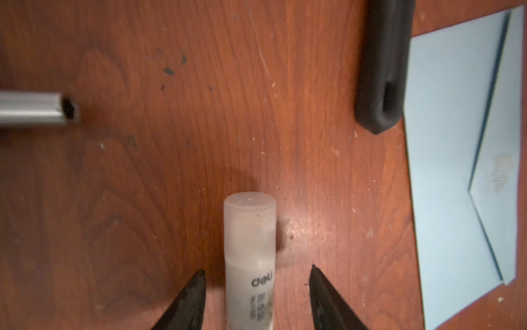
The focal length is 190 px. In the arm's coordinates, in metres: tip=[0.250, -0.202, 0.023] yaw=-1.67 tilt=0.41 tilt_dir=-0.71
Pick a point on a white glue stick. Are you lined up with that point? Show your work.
White glue stick: at (246, 294)
Going straight down, the gripper lands at: (257, 279)
Error right in the picture: about -0.008 m
Error up in the picture: about 0.001 m
Picture right, in the arm's axes = (cos(yaw), sin(yaw)) = (cos(-1.67), sin(-1.67)) = (-0.099, -0.995)
Picture up, in the arm's axes = (-sin(yaw), cos(yaw)) = (0.995, -0.099)
Move = error right * picture right + error up * picture up = -0.008 * (-0.099, -0.995) + 0.001 * (0.995, -0.099) = (0.002, 0.008) m
Goal = tip + move = (0.250, -0.202) + (0.002, 0.008) = (0.252, -0.194) m
Distance to move = sqrt(0.002^2 + 0.008^2) = 0.008 m
Lined up (within 0.02 m)? 0.008 < 0.02, so yes
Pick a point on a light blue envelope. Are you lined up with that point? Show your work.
Light blue envelope: at (464, 84)
Going straight down, the gripper lands at: (257, 279)
Error right in the picture: about 0.155 m
Error up in the picture: about 0.104 m
Picture right, in the arm's axes = (cos(yaw), sin(yaw)) = (cos(-1.67), sin(-1.67)) = (-0.099, -0.995)
Picture up, in the arm's axes = (-sin(yaw), cos(yaw)) = (0.995, -0.099)
Move = error right * picture right + error up * picture up = 0.155 * (-0.099, -0.995) + 0.104 * (0.995, -0.099) = (0.088, -0.165) m
Goal = tip + move = (0.250, -0.202) + (0.088, -0.165) = (0.338, -0.367) m
Distance to move = sqrt(0.088^2 + (-0.165)^2) = 0.187 m
Lined up (within 0.02 m)? 0.187 >= 0.02, so no
